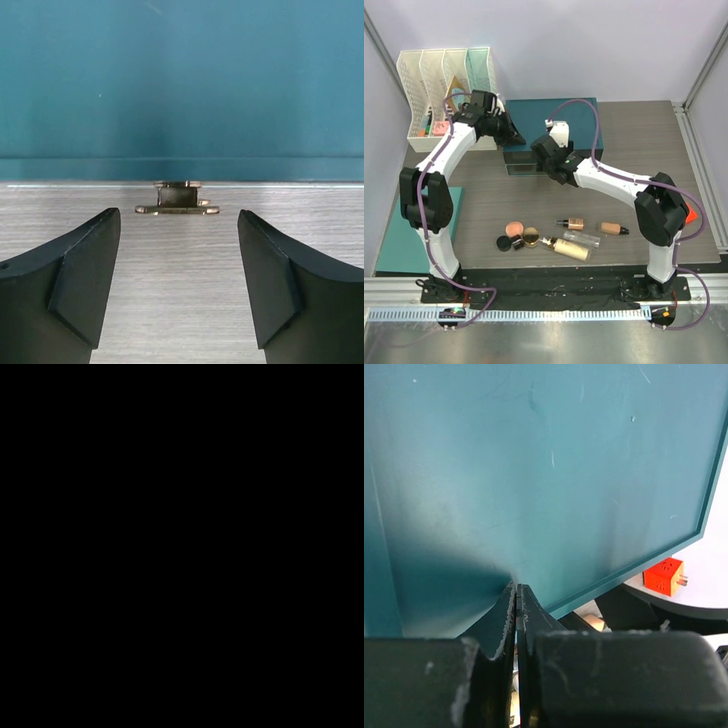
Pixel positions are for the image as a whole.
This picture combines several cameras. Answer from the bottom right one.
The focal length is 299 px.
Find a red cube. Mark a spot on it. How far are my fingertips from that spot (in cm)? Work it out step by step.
Where the fingertips would meet: at (517, 584), depth ≈ 14.9 cm
Red cube: at (663, 576), depth ≈ 59.3 cm
Ahead = object depth - fingertip depth = 59.3 - 14.9 = 44.4 cm
Right of the fingertips ≈ 28.3 cm
Down from the fingertips ≈ 3.8 cm
Straight-line distance = √(ahead² + right² + down²) = √(44.4² + 28.3² + 3.8²) = 52.8 cm
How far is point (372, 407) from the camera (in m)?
0.087
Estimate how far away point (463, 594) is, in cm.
13.4
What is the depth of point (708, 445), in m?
0.252
